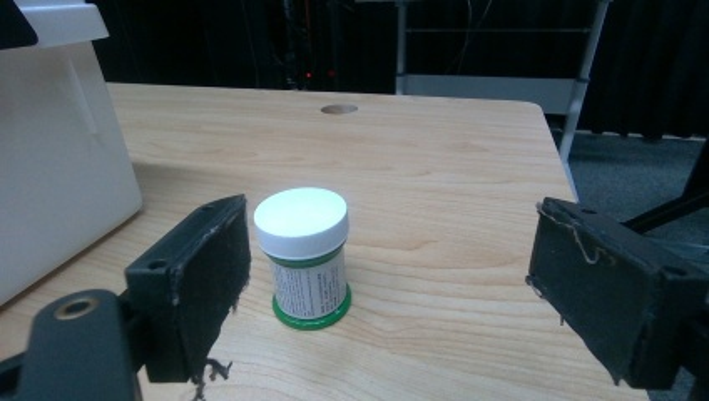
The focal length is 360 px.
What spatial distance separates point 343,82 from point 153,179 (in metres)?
1.973

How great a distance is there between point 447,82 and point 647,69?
3.795 feet

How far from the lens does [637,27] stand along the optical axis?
1.790m

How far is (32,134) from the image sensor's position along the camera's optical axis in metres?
0.186

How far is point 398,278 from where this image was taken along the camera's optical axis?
0.198 meters

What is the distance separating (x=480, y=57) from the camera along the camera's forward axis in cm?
188.4

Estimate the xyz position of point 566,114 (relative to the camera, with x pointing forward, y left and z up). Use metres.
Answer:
(1.497, -0.879, 0.355)

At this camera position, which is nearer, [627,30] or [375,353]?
[375,353]

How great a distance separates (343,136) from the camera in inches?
15.62

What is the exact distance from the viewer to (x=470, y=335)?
6.45 inches

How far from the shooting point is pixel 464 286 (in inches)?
7.50

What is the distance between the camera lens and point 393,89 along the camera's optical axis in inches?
83.35

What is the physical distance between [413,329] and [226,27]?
7.480 ft

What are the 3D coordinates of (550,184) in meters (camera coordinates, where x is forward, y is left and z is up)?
(0.287, -0.156, 0.012)

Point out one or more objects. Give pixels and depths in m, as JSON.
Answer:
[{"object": "jar", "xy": [303, 251], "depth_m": 0.147}]

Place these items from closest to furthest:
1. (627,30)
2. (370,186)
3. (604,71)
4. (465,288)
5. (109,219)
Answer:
(465,288) < (109,219) < (370,186) < (627,30) < (604,71)

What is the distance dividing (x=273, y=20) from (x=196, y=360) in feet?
7.385
